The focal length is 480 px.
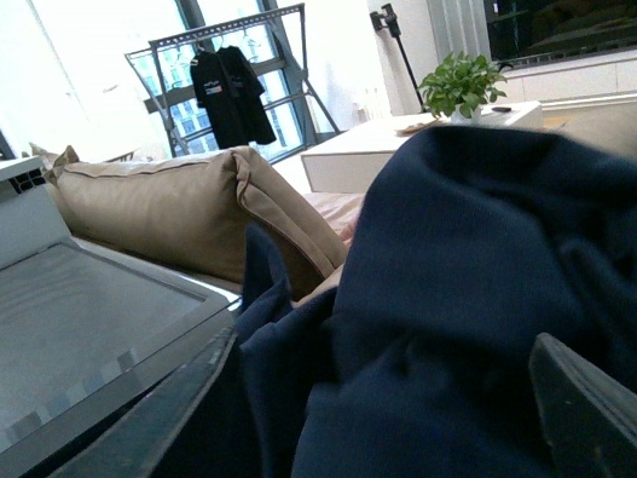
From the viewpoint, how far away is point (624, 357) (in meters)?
0.114

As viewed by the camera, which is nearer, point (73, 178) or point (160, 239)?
point (160, 239)

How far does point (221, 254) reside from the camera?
74.0 centimetres

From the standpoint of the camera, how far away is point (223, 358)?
0.284ft

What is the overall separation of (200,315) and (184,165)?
46.5 cm

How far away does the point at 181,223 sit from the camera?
2.462 ft

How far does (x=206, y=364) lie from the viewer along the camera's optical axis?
84 millimetres

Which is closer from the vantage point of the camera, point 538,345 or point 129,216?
point 538,345

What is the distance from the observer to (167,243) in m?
0.794

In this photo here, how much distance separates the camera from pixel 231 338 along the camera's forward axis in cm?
9.4

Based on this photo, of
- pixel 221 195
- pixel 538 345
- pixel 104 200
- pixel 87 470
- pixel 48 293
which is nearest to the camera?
pixel 87 470

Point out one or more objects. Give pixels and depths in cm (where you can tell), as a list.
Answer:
- clothes [492, 300]
- drying rack [242, 22]
- white table [371, 147]
- grey flat panel [46, 324]: 43.5 cm
- beige cushion [179, 208]: 75.0 cm

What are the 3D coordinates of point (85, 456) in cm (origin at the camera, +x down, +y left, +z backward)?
(3.0, 3.2, -6.5)

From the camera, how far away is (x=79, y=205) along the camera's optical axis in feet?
3.256

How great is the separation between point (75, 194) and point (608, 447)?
3.586ft

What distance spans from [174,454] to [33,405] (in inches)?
12.16

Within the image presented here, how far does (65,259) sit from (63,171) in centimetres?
57.5

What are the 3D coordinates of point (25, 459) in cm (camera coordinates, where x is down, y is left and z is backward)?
(12.0, 16.0, -26.2)
